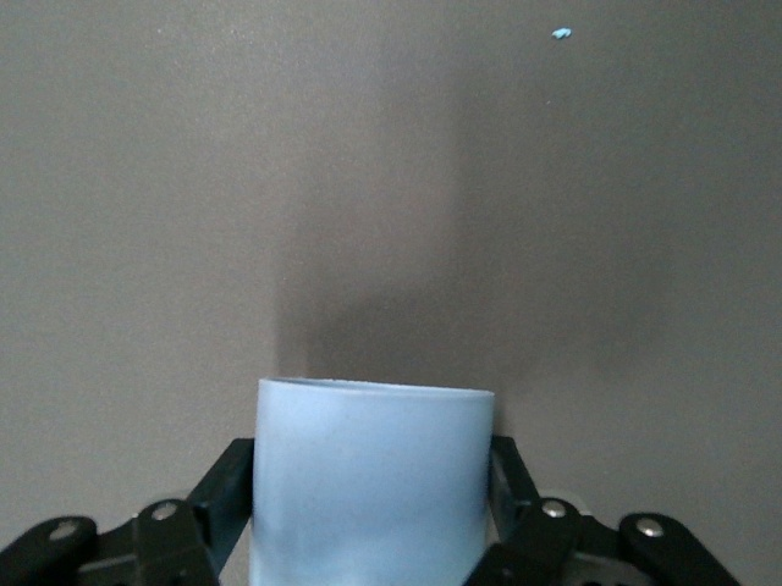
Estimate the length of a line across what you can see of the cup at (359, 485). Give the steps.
Physical size ~ 6.6 cm
Edges: (253, 480), (487, 492)
Size in the image = sqrt((487 - 253)**2 + (492 - 480)**2) = 234 px
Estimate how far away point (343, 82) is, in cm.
19.5
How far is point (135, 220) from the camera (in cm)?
19.5
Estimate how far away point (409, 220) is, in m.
0.195
